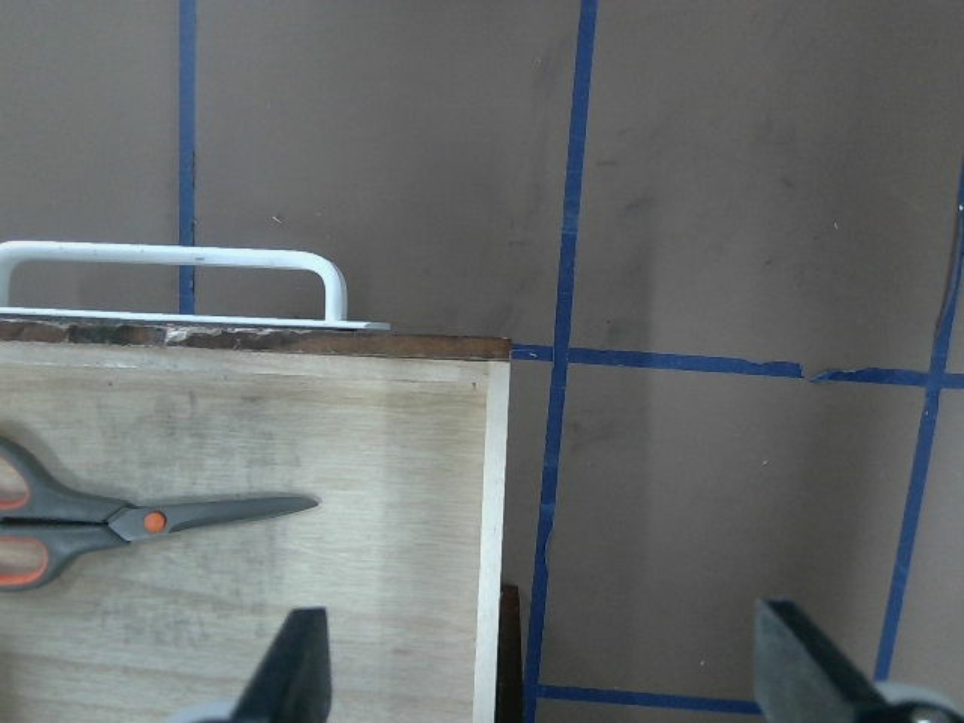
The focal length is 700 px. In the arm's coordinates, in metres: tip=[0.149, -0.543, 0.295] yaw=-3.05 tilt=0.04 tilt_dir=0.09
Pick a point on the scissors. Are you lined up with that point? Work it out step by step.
Scissors: pixel (51, 523)
Spot straight below the gripper: (524, 407)
Offset right in the picture ≈ -0.233 m
Offset up in the picture ≈ -0.034 m
Picture right, in the arm's axes = (cos(yaw), sin(yaw)) = (cos(-3.05), sin(-3.05)) = (-0.996, -0.091)
Picture up, in the arm's axes = (-sin(yaw), cos(yaw)) = (0.091, -0.996)
Move = offset right · picture right + offset up · picture up = -0.233 · (-0.996, -0.091) + (-0.034) · (0.091, -0.996) = (0.229, 0.055) m
New position = tip + move = (0.149, -0.543) + (0.229, 0.055) = (0.378, -0.488) m
Distance to move = √(0.229² + 0.055²) = 0.236 m
Lined up (within 0.02 m)? 0.236 ≥ 0.02, so no
